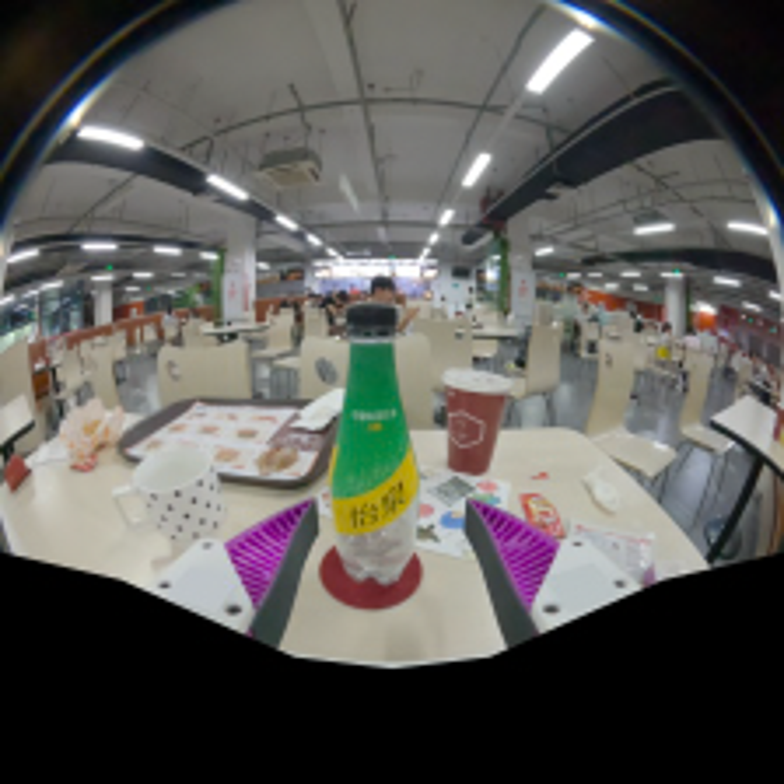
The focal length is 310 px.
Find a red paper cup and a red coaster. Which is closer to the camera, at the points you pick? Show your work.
Red paper cup: pixel (474, 400), depth ≈ 36.0 cm
Red coaster: pixel (369, 593), depth ≈ 20.9 cm
Depths: 20.9 < 36.0
Answer: red coaster
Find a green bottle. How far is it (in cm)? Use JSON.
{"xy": [372, 477], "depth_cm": 14.4}
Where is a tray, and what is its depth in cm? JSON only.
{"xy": [162, 421], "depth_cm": 49.4}
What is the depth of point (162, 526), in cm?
19.9
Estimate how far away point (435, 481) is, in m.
0.380
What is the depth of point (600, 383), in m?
1.133
